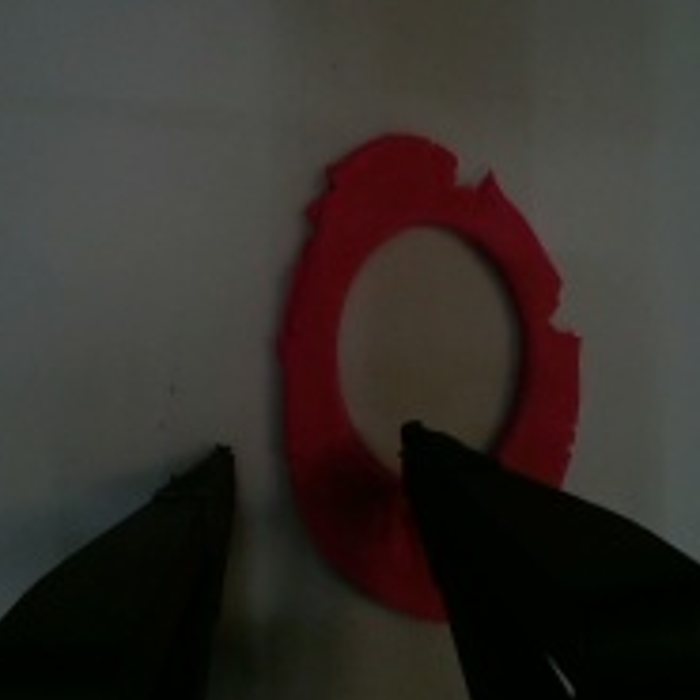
Work out how far the spot at pixel (164, 645) is from the camera's viewpoint. 8.4 centimetres
If I'm looking through this camera, how far away is the spot at pixel (365, 508)? 15.3 centimetres
How far does the spot at pixel (433, 259) lie from the point of view of this shot? 16.3 centimetres
I need the actual distance from the spot at pixel (361, 482) to the spot at pixel (164, 645), not the on-screen one. 7.5 centimetres
Find the distance between the spot at pixel (85, 134) and the spot at pixel (308, 558). 9.6 centimetres
The spot at pixel (17, 531) or the spot at pixel (308, 558): which one is farther away from the camera? the spot at pixel (308, 558)
In three-dimensional space, how far apart are the spot at pixel (365, 508) and the spot at pixel (17, 531)? 8.4 centimetres
